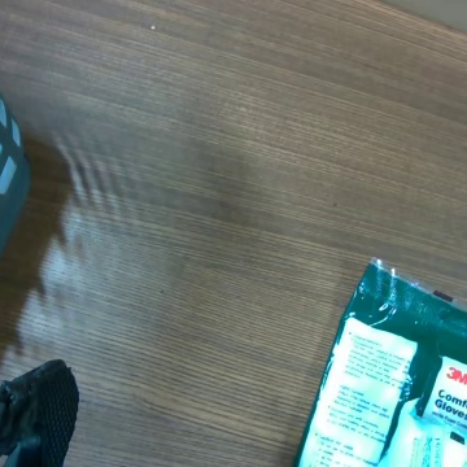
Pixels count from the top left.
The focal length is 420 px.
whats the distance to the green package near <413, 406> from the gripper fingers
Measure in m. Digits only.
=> 0.217
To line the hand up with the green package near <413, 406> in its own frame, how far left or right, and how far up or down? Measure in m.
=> right by 0.078; down by 0.155
